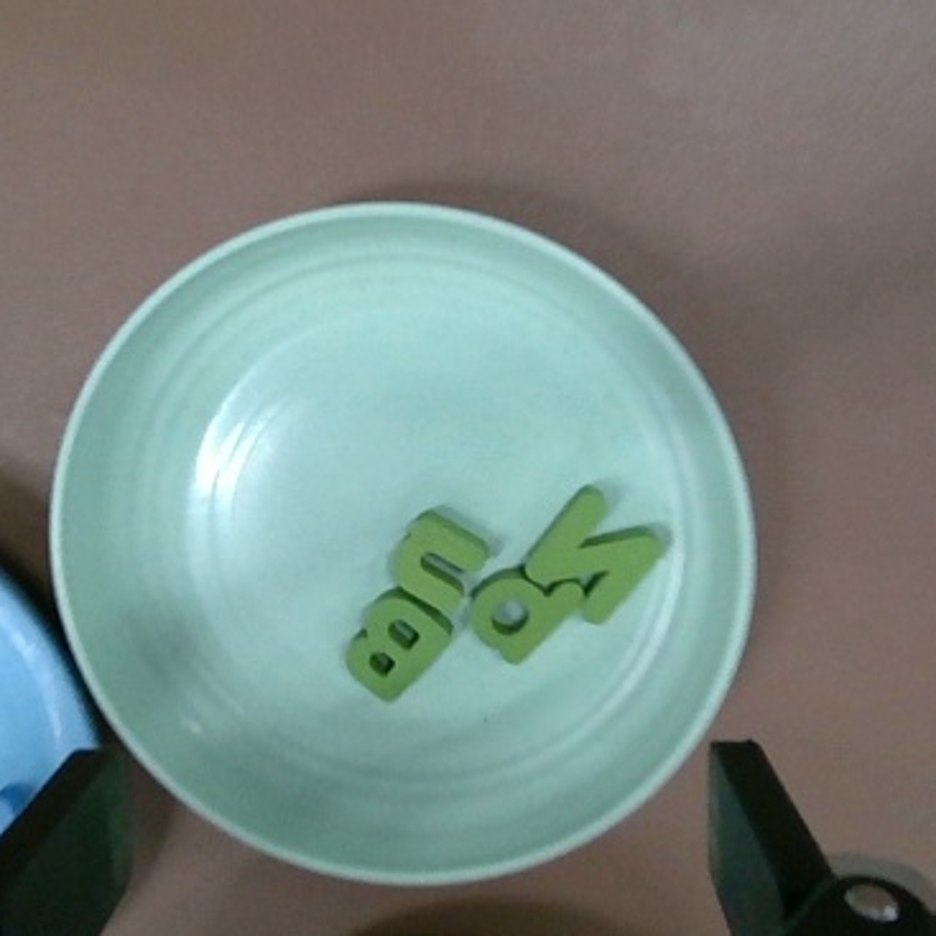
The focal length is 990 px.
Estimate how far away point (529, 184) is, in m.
0.282
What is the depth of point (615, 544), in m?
0.286
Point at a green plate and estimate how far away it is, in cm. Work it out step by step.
Position in the image: (256, 447)
Opposite edges: (52, 544), (753, 544)
Apparent size = 753 - 52 = 701 px
Physical size ≈ 19.8 cm
Depth = focal length * physical size / apparent size = 990 * 19.8 / 701 = 28.0 cm
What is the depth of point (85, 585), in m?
0.288
